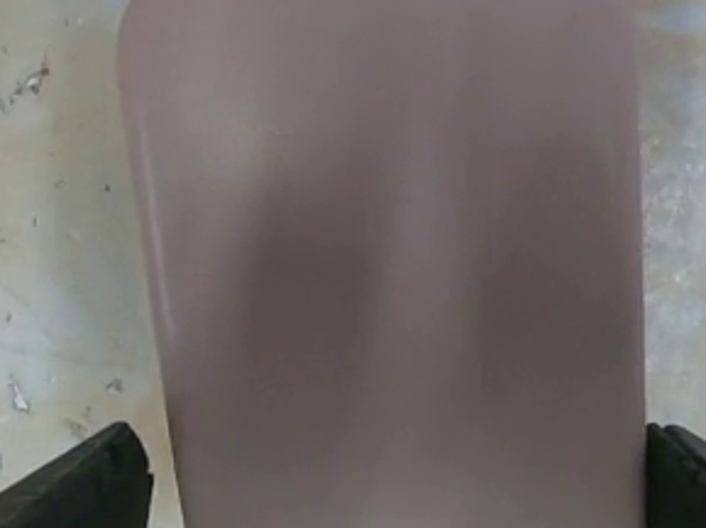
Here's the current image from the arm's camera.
(1) In three-dimensional space, how far apart are the spot at column 247, row 67 and the spot at column 589, row 424 (m)? Leave out the unit.
Solution: 0.066
(2) In three-dimensional space, how far apart are the spot at column 414, row 167 and the spot at column 157, row 111 (m)? Leave out the unit.
Solution: 0.034
(3) In three-dimensional space, how far apart are the spot at column 269, row 118 and the spot at column 350, row 135 (m)? Leave out the unit.
Solution: 0.011
(4) Depth of the spot at column 157, row 111 from the viewer (m)? Leave out the unit.
Solution: 0.125
